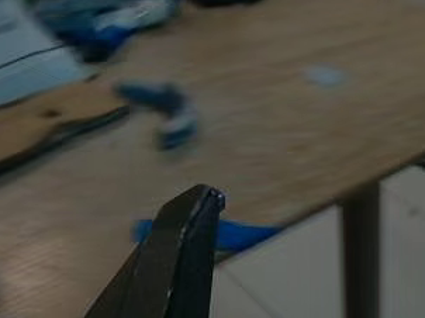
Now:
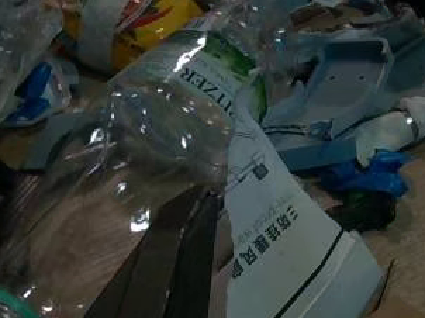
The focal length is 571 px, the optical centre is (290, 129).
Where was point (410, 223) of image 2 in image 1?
[119, 61]
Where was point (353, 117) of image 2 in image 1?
[95, 5]
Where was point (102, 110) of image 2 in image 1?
out of view
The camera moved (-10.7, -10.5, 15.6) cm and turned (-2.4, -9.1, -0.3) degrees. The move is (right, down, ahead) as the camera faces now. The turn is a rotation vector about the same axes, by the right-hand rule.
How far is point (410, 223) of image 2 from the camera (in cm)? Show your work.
Match in image 1: (119, 61)
Lens distortion: small
Without the rotation = (119, 61) rotated by (2.4, 9.1, 0.3) degrees = (214, 39)
Disparity in x = 214 - 410 = -196 px
Pixels from centre = 214 - 290 = -76 px
Depth = (focal length · move right - pixels from centre · move ahead) / disparity = (571 · (-10.7) - (-76) · 15.6) / (-196) = (-6109.7 - (-1185.6)) / (-196) = -4924.1 / (-196) = 25.1 cm
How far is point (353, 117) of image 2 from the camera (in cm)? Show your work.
Match in image 1: (95, 5)
Lens distortion: small
Without the rotation = (95, 5) rotated by (2.4, 9.1, 0.3) degrees = (191, -16)
Disparity in x = 191 - 353 = -162 px
Pixels from centre = 191 - 290 = -99 px
Depth = (focal length · move right - pixels from centre · move ahead) / disparity = (571 · (-10.7) - (-99) · 15.6) / (-162) = (-6109.7 - (-1544.4)) / (-162) = -4565.3 / (-162) = 28.2 cm
